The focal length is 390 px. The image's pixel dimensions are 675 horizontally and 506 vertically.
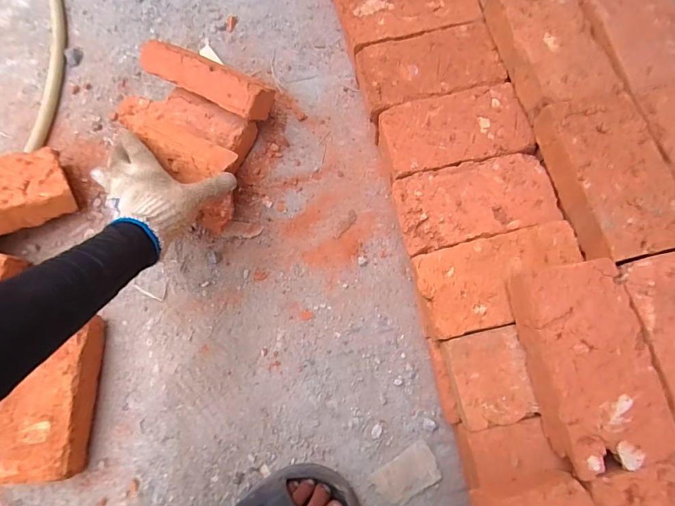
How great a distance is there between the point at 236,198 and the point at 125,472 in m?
0.40

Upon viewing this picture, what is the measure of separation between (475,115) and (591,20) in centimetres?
18.1

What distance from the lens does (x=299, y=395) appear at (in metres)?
0.54

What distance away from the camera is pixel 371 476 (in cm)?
50.6

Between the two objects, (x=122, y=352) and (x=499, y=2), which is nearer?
(x=499, y=2)

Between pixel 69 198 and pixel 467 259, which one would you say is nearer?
pixel 467 259

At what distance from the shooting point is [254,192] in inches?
24.24

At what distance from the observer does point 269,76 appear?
2.219 ft

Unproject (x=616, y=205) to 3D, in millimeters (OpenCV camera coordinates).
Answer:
(305, -52, 416)

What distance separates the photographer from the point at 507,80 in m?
0.53

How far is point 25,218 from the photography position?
1.885 feet

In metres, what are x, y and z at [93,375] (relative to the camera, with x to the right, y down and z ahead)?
(-0.331, 0.166, 0.553)

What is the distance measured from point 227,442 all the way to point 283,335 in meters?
0.15

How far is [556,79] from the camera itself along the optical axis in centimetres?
46.3

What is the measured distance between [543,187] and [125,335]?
1.972 ft

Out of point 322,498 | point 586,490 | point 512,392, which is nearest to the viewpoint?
point 586,490

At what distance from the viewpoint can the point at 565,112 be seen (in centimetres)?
44.5

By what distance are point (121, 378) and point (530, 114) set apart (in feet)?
2.14

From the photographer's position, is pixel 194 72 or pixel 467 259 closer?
pixel 467 259

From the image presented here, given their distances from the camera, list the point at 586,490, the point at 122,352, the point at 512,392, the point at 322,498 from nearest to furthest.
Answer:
the point at 586,490
the point at 512,392
the point at 322,498
the point at 122,352

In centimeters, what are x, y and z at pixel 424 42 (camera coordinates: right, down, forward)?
(12.6, -30.4, 55.5)

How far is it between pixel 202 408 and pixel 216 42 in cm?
61.1

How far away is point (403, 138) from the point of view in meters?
0.52
